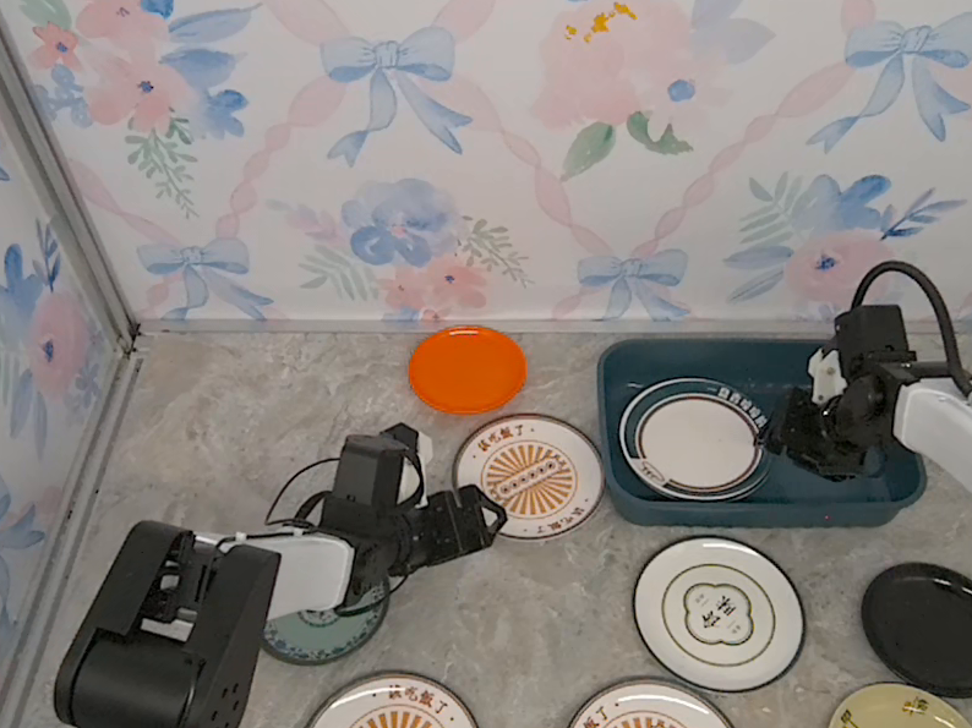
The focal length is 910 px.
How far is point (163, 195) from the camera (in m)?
1.11
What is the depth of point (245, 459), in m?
1.09
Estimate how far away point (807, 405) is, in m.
0.95
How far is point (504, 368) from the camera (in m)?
1.19
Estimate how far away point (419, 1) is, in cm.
93.6
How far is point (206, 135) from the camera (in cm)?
104.6
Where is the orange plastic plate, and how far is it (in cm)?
(458, 370), 118.3 cm
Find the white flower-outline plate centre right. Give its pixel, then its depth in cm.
(713, 613), 96.3 cm
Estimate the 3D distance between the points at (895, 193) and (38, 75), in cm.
98.9
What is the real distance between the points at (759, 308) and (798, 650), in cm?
50.8
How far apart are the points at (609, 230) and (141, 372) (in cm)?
63.9
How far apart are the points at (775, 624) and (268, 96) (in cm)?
79.2
